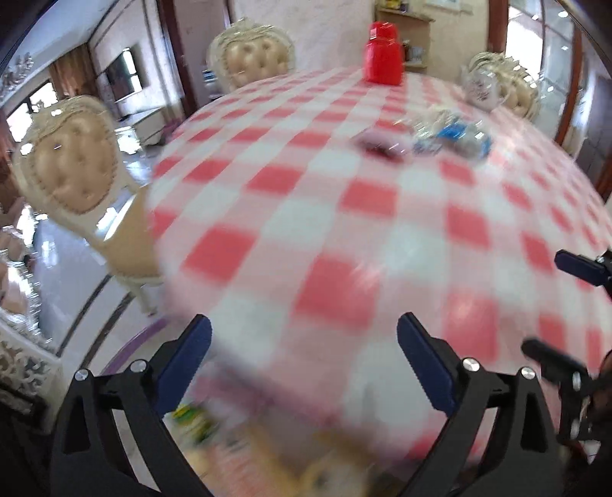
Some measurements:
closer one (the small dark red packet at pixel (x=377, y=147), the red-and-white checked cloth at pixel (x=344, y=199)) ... red-and-white checked cloth
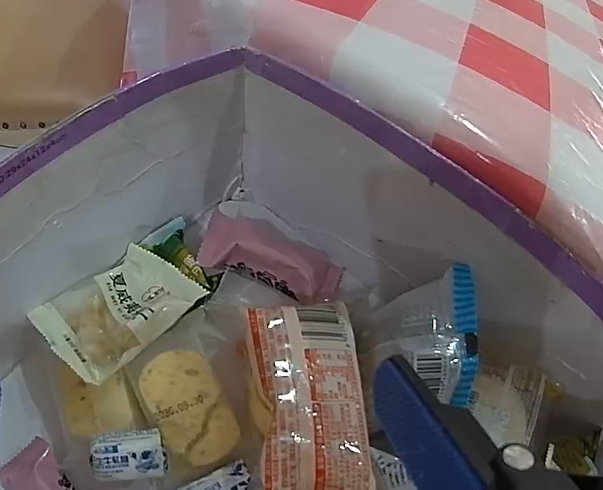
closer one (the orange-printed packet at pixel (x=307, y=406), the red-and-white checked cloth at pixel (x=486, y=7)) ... orange-printed packet
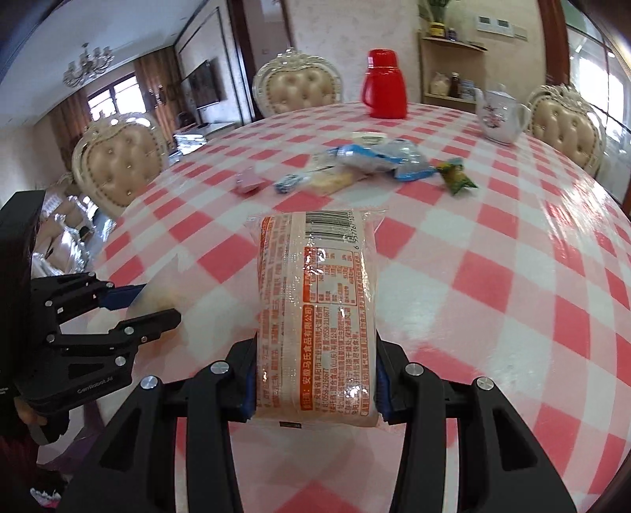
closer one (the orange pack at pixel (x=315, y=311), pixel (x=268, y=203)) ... orange pack at pixel (x=315, y=311)
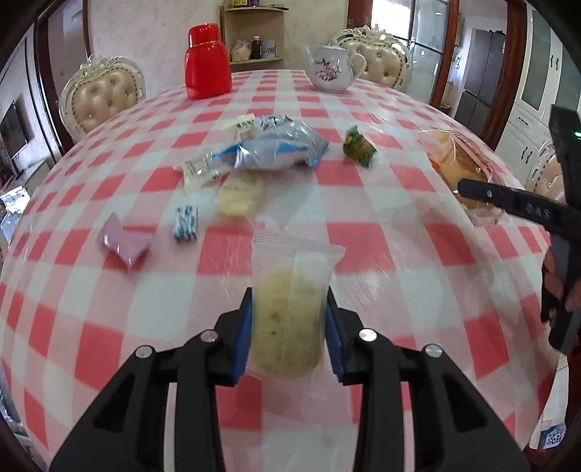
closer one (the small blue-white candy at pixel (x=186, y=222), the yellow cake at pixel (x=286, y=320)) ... yellow cake
